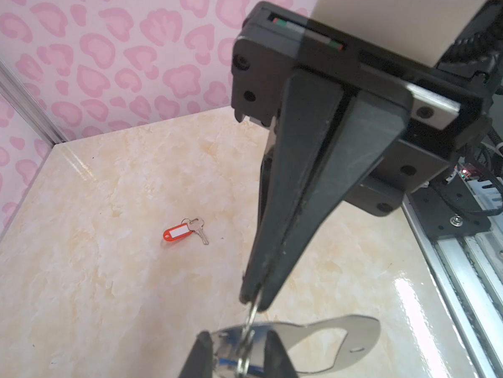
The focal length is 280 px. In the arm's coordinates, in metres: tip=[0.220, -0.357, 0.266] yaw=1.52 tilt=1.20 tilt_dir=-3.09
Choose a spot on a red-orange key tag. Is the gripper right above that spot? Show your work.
Red-orange key tag: pixel (180, 231)
Spot straight below the gripper: (233, 348)
Gap right in the image ≈ -0.148 m
Gap up in the image ≈ 0.220 m
Image right, in the arm's axes = (cos(yaw), sin(yaw)) = (cos(1.52), sin(1.52)) = (0.051, 0.999)
Image up, in the arm's axes = (-sin(yaw), cos(yaw)) = (-0.999, 0.051)
Move = gap right · image right + gap up · image up = -0.148 · (0.051, 0.999) + 0.220 · (-0.999, 0.051) = (-0.227, -0.137) m
Goal = tip + move = (0.220, -0.357) + (-0.227, -0.137) = (-0.007, -0.494) m
Distance to move = √((-0.227)² + (-0.137)²) = 0.265 m
Lined up (within 0.02 m)? 0.265 ≥ 0.02, so no
